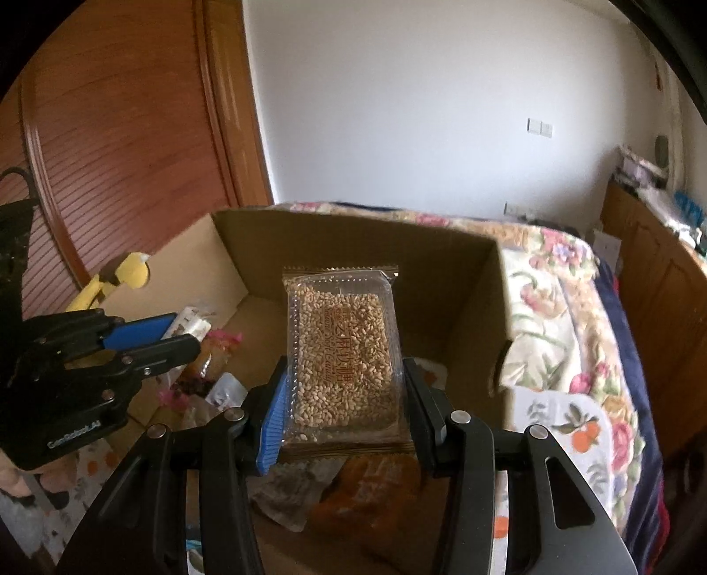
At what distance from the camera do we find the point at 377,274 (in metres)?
0.138

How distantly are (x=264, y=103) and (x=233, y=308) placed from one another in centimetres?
197.1

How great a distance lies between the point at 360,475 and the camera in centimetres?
16.4

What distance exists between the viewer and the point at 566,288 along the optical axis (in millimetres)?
654

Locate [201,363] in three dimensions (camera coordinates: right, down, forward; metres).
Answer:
(-0.141, 0.069, 0.233)

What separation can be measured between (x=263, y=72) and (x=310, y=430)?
2.207 meters

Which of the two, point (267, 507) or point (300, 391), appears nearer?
point (300, 391)

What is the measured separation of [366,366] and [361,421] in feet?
0.074

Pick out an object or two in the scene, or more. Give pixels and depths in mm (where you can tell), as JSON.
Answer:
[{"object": "floral bedspread", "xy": [566, 310], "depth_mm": 593}, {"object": "white packet", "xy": [190, 325], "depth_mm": 147}, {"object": "wooden louvred door", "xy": [124, 146]}]

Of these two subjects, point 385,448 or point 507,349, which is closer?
point 385,448

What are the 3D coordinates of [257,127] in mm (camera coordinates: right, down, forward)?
(-664, -1235, 1683)

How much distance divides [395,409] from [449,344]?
0.582 ft

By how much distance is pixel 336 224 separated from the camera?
0.234 metres

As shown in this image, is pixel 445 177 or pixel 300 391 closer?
pixel 300 391

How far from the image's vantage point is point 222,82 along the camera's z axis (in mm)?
756

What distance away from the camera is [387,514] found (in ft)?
0.448

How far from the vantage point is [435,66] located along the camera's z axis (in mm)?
1119

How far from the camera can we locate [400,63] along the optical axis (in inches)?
46.29
